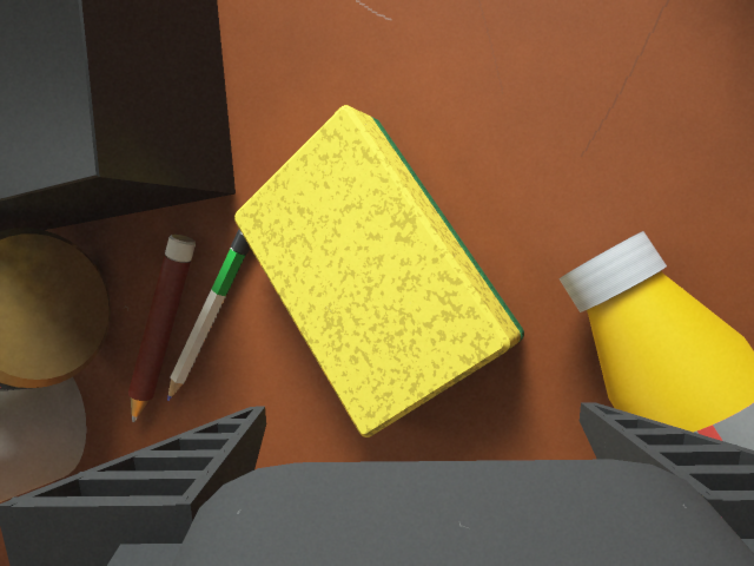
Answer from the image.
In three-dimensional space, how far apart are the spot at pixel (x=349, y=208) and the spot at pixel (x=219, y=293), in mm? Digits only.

98

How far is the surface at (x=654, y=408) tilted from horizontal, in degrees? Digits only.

24

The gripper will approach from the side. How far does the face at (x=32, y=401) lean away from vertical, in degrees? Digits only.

0

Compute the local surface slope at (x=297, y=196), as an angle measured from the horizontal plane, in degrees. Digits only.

0

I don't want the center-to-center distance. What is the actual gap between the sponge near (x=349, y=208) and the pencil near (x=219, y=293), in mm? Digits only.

10

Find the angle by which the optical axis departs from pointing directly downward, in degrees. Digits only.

27

